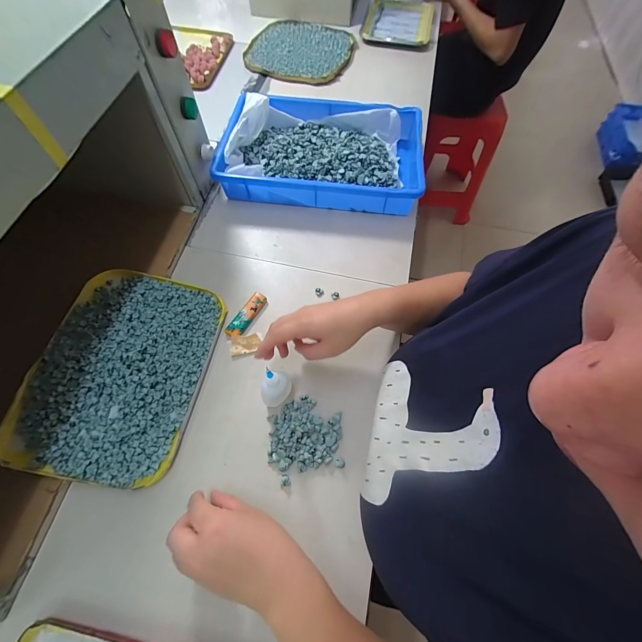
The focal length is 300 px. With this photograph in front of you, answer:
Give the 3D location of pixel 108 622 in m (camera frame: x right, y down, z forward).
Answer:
(-0.216, 0.306, 0.306)

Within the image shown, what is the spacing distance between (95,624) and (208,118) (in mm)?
881

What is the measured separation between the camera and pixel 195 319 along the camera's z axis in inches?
17.44

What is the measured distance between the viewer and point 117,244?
1.794 feet

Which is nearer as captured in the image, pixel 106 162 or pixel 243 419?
pixel 243 419

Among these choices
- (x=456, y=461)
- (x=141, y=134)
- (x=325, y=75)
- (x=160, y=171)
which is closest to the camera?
(x=456, y=461)

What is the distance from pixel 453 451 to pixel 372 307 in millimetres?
166

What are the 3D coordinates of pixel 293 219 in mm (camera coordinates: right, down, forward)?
(-50, -186, 554)

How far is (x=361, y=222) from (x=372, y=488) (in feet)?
1.452

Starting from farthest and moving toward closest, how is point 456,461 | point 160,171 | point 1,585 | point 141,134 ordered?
point 160,171 > point 141,134 > point 1,585 > point 456,461

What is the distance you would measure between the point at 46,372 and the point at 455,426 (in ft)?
1.581

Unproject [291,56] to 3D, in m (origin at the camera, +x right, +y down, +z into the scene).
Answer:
(-0.077, -0.690, 0.786)

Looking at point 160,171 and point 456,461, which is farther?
point 160,171

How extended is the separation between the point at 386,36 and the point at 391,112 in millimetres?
444

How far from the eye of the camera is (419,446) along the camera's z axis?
0.273 meters

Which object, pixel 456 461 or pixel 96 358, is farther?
pixel 96 358

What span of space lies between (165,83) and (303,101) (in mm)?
282

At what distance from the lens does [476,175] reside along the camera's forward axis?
1.432 metres

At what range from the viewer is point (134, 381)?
1.283ft

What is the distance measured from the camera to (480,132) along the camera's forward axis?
126.3 cm

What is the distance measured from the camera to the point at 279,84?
752mm

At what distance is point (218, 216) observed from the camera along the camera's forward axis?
557 mm

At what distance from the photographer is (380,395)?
0.345m
